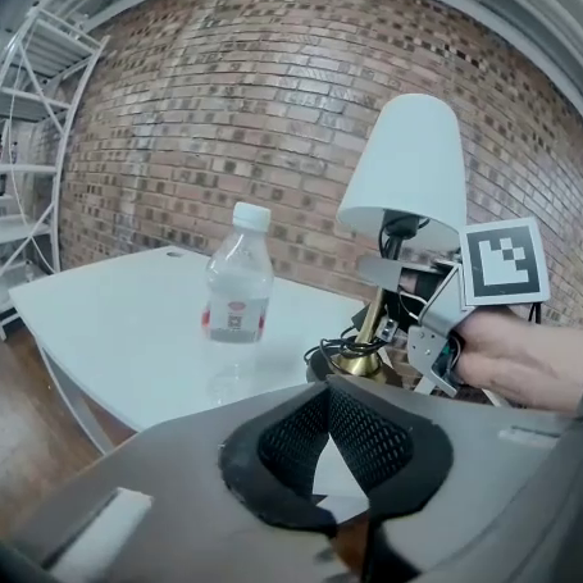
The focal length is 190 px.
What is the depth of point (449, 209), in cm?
16.0
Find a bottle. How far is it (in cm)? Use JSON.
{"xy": [240, 269], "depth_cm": 14.6}
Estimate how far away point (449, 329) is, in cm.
13.4
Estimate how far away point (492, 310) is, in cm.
11.9
